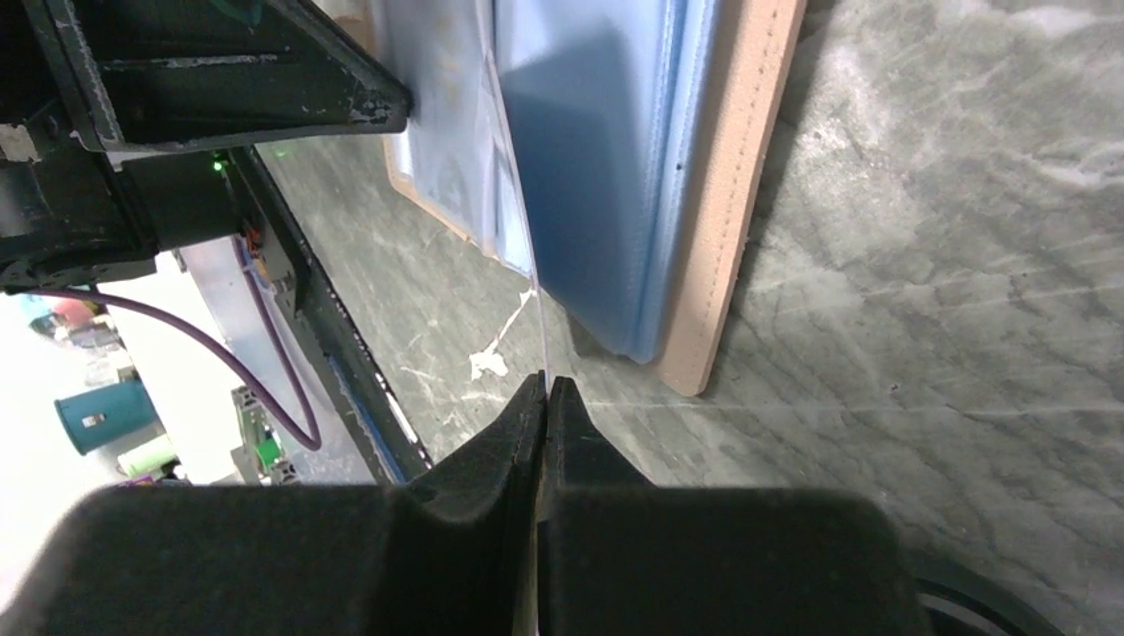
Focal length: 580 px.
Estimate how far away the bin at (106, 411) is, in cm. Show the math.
True size ≈ 21.8 cm
Edge pixels: (95, 388), (118, 438)
Size in the image = √((118 − 95)² + (438 − 388)²) = 55 px
Depth = focal length × true size ÷ size in the image = 580 × 21.8 ÷ 55 = 229.9 cm
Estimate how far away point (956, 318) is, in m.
0.10
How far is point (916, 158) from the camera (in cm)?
9.3
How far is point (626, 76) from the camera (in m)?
0.12
